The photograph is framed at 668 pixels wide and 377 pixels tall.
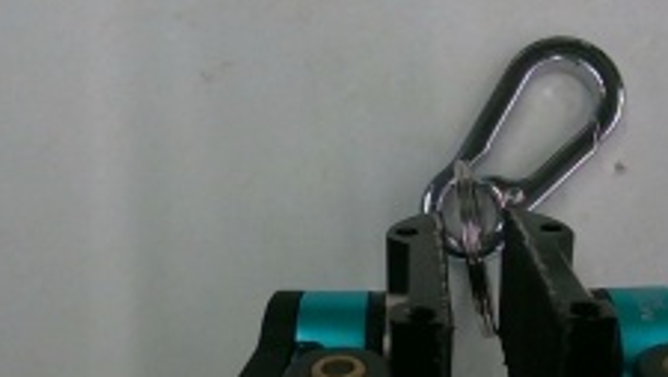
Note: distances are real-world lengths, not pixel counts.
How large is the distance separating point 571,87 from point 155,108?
8.4 cm

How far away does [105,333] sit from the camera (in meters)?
0.133

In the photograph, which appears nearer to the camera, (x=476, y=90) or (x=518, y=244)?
(x=518, y=244)

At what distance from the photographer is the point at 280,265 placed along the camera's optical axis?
0.128 meters

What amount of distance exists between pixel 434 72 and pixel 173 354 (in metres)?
0.076

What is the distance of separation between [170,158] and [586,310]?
0.306 feet

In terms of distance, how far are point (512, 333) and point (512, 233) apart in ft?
0.048

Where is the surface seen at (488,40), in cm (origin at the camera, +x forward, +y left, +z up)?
(12.9, -3.1, 2.9)

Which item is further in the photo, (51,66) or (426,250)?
(51,66)

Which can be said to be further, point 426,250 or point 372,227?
point 372,227

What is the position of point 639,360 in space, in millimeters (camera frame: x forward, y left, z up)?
(64, -32, -18)

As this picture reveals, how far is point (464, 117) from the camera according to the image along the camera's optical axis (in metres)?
0.127

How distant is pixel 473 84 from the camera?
128 mm

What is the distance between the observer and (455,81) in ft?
0.422

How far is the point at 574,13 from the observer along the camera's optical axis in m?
0.127

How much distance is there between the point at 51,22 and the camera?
14.8 cm

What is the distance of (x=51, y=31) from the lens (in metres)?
0.147

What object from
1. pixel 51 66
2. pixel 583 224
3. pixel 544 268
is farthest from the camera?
pixel 51 66

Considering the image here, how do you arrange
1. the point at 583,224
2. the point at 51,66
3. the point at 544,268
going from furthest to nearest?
1. the point at 51,66
2. the point at 583,224
3. the point at 544,268

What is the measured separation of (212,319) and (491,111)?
0.068m

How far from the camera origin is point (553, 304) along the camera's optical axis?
71 mm

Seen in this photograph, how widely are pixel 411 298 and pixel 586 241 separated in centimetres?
5.8

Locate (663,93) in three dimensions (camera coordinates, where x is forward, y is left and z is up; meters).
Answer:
(0.120, -0.064, 0.019)
